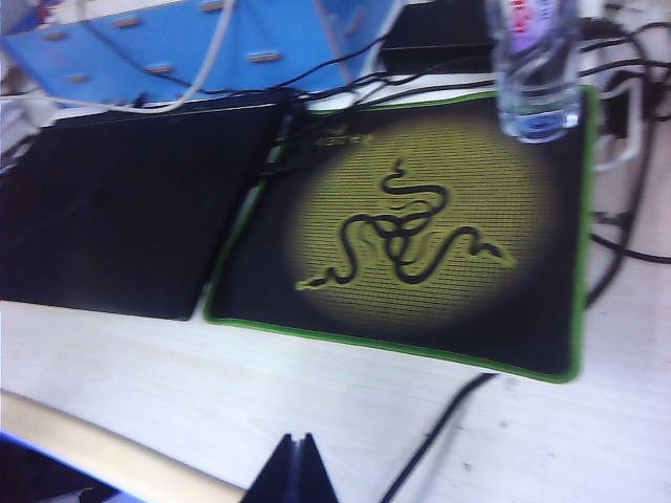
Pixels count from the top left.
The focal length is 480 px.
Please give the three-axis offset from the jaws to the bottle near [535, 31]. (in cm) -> right: 12.3, up: 4.2, forward: 26.4
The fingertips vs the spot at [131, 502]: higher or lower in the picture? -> higher
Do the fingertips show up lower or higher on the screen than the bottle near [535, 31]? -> lower
